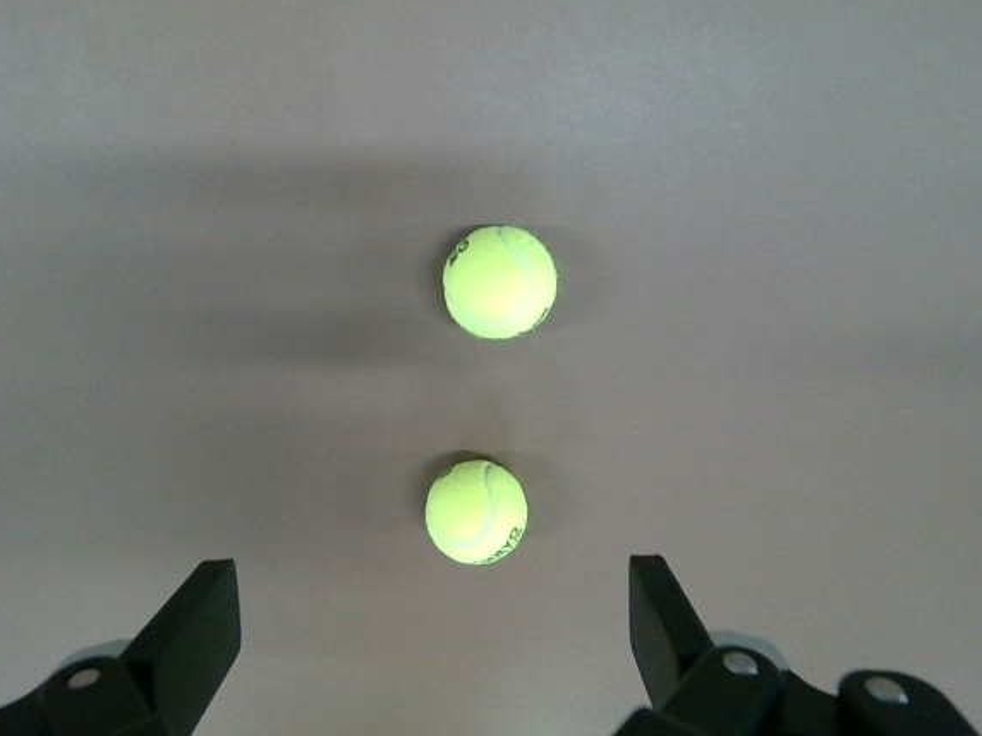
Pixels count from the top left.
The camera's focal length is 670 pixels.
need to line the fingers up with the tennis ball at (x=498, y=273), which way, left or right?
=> Pretty sure it's right.
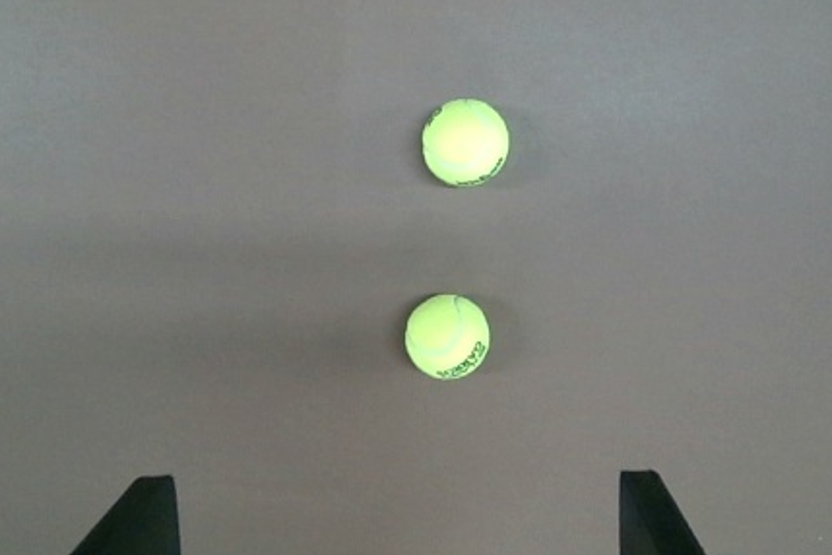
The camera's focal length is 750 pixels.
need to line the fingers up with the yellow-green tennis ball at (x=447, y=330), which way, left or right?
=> Pretty sure it's right.
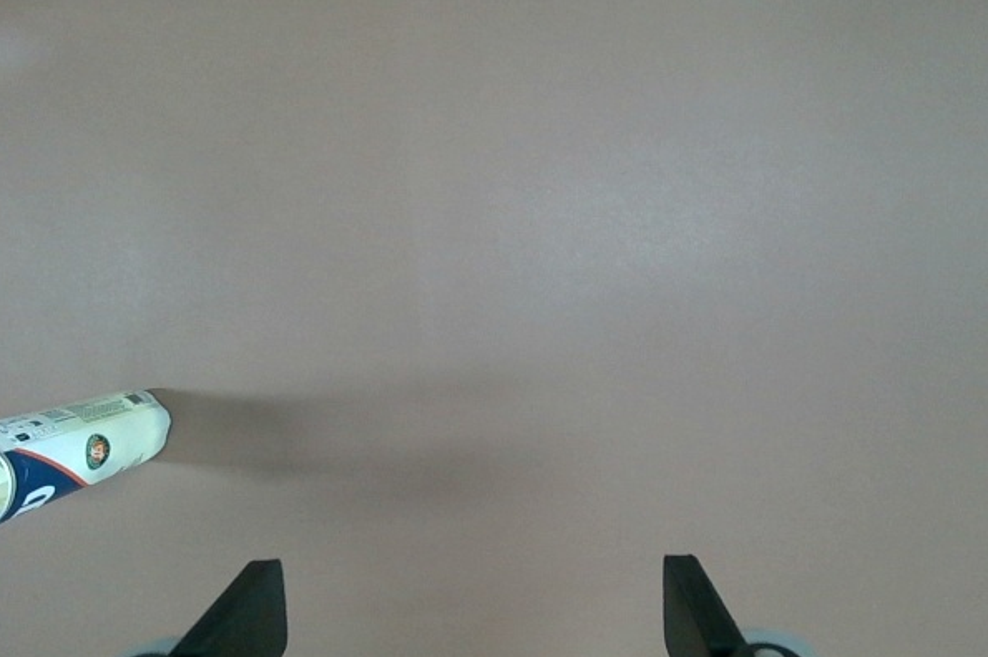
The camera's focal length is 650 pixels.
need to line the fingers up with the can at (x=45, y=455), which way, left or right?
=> Pretty sure it's left.
